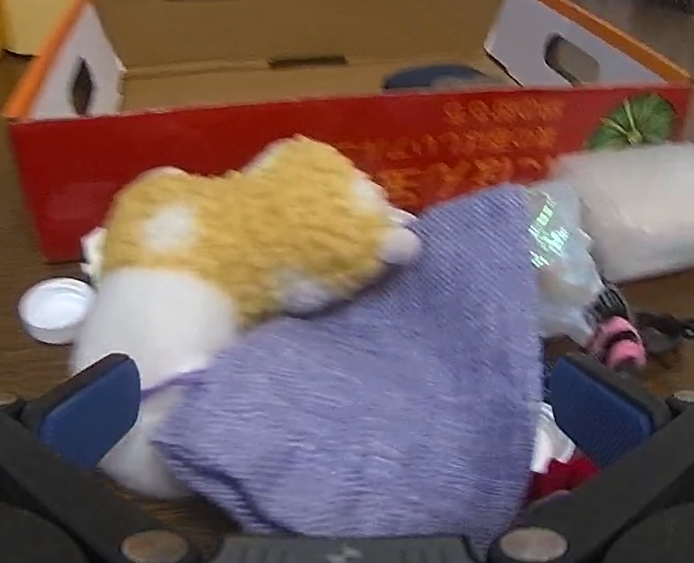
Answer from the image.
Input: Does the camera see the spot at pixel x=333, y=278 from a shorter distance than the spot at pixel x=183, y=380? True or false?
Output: False.
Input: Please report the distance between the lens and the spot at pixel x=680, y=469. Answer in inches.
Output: 2.9 inches.
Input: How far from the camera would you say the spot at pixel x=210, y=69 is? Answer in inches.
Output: 17.6 inches.
